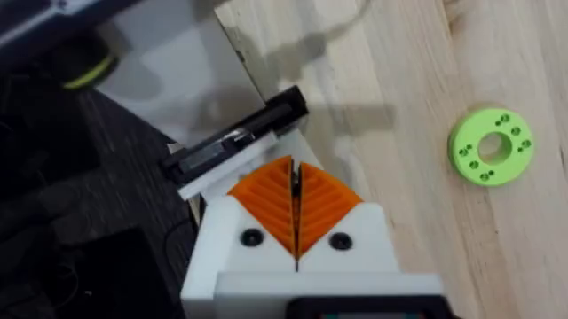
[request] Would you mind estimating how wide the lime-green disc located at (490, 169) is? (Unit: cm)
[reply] Roughly 8.9 cm.
